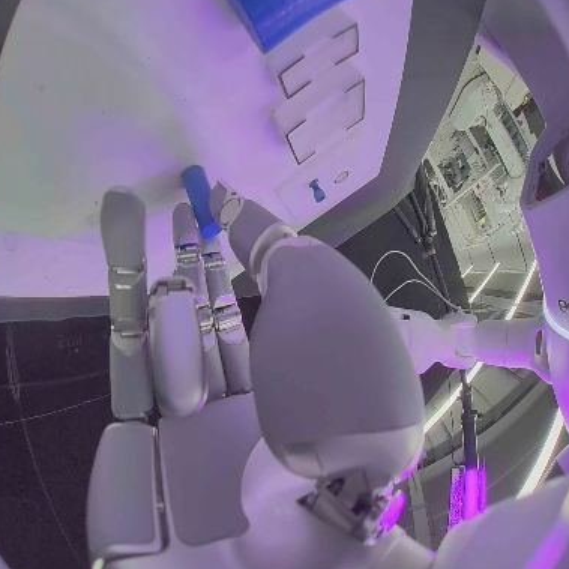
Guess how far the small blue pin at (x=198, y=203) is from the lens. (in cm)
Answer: Approx. 11.6 cm
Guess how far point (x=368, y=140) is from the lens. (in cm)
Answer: Approx. 20.8 cm
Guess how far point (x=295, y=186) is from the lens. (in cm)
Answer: Approx. 22.1 cm
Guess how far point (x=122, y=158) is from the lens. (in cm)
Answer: Approx. 8.9 cm
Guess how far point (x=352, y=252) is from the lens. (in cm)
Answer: Approx. 74.2 cm
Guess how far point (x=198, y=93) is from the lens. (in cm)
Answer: Approx. 8.7 cm
